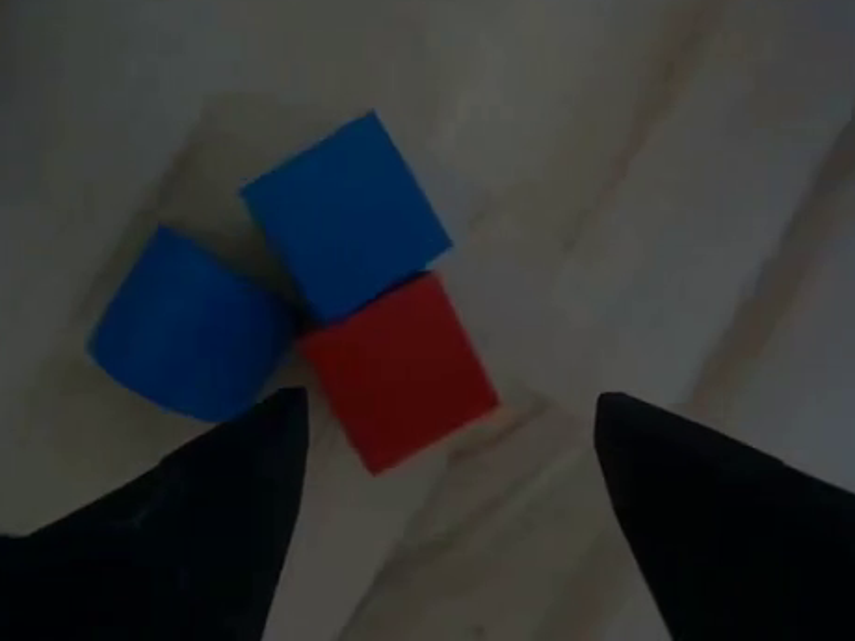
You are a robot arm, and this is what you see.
Prompt: Determine whether the blue rounded block is within 10 cm of the end-effector fingertips. Answer yes or no.
Response: yes

Prompt: How should the jaws travel relative to themselves to get to the red cube located at [400, 366] in centimeters? Digits only. Positive means right and down and forward.
Response: [-1.1, -0.3, 1.5]

Prompt: Along the direction of approach, how far does the blue cube located at [346, 214] lie ahead of the tips in centimeters? Digits only.
Response: 2.3

Prompt: From the gripper's perspective, how far above or below its aim is the blue cube located at [346, 214] in centimeters? Digits only. Positive means down.
Response: -3.2

Prompt: I'm aiming for the blue cube located at [346, 214]: left or right from here?
Response: left

